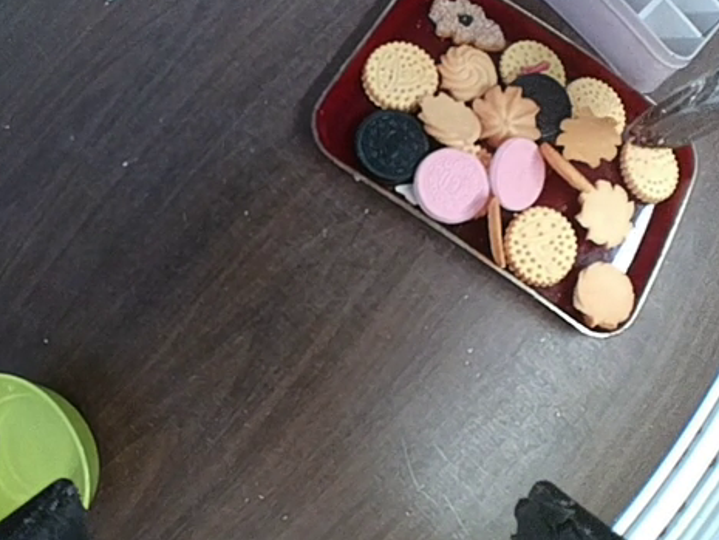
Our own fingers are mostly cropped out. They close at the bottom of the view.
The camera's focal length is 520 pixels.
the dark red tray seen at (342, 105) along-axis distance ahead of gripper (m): 0.265
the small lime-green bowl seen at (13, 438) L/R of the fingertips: left
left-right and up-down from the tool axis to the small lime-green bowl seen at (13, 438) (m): left: 0.192 / down: 0.150
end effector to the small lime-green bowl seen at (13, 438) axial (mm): 154
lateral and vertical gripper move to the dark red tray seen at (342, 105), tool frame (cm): right: 2.5 / up: 3.8
